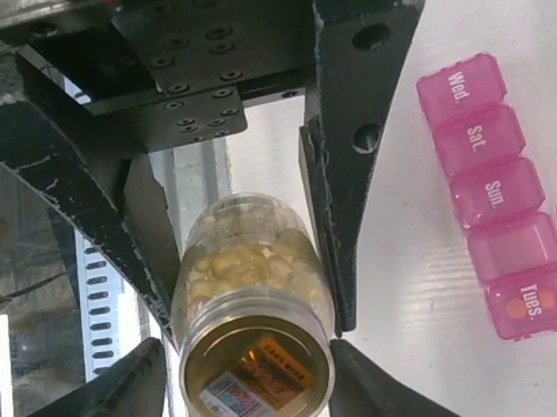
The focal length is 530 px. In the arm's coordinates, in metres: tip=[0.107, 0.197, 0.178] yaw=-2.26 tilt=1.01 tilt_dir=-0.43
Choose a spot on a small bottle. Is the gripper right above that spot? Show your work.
Small bottle: pixel (254, 306)
Where the gripper would land: (246, 349)
Error right in the image: about 0.009 m
Error up in the image: about 0.011 m
Image right, in the arm's axes = (cos(yaw), sin(yaw)) = (cos(-2.26), sin(-2.26)) = (-0.636, -0.772)
Image up, in the arm's axes = (-sin(yaw), cos(yaw)) = (0.772, -0.636)
Move = error right * image right + error up * image up = 0.009 * (-0.636, -0.772) + 0.011 * (0.772, -0.636) = (0.003, -0.014) m
Target = tip + move = (0.107, 0.197) + (0.003, -0.014) = (0.110, 0.183) m
Length of the move = sqrt(0.003^2 + (-0.014)^2) = 0.014 m
Lined up (within 0.02 m)? 0.014 < 0.02, so yes
